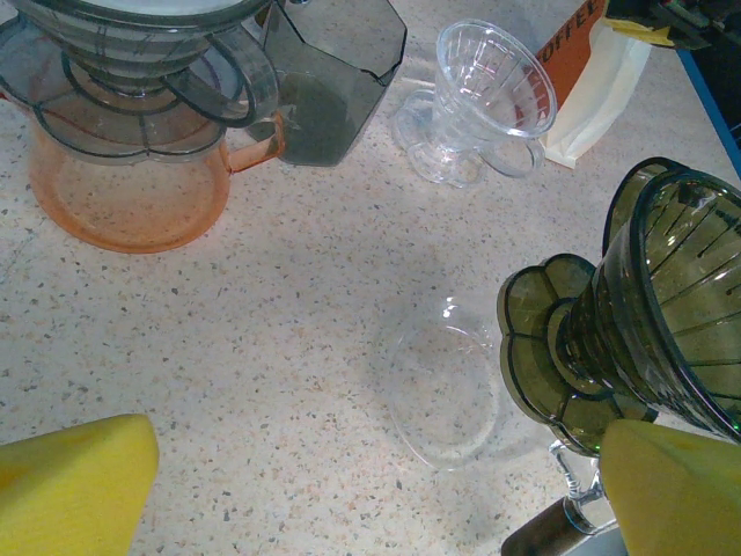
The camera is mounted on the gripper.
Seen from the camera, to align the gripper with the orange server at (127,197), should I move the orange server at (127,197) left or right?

right

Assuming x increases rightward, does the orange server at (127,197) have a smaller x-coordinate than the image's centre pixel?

yes

